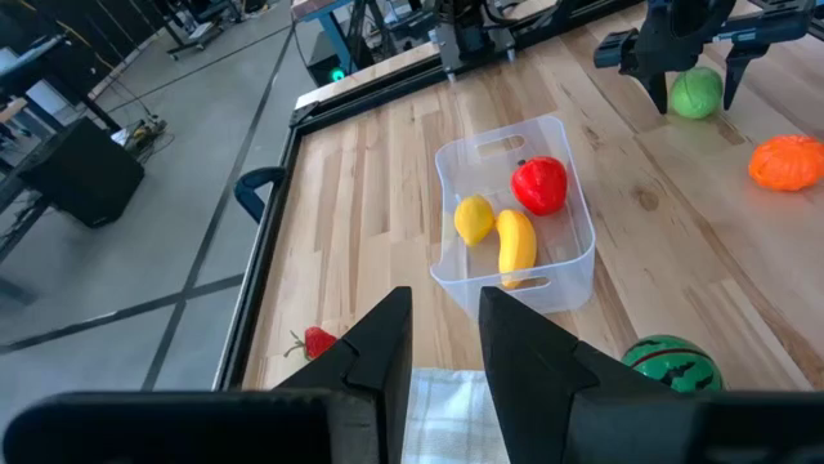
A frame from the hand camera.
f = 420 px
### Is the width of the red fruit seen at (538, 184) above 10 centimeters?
no

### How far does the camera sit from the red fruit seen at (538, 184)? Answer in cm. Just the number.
43.4

